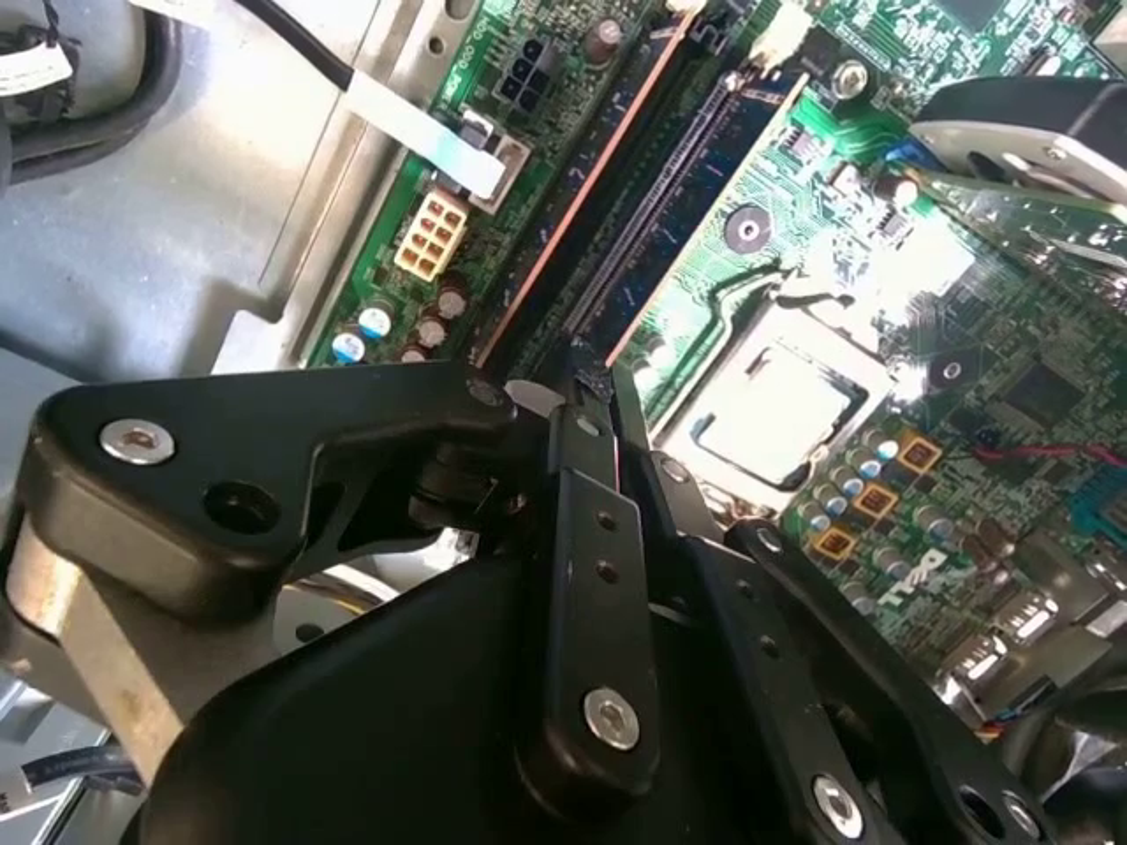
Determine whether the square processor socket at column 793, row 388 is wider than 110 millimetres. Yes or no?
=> No.
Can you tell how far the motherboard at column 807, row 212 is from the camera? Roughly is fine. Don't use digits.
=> One hundred seventy-three millimetres.
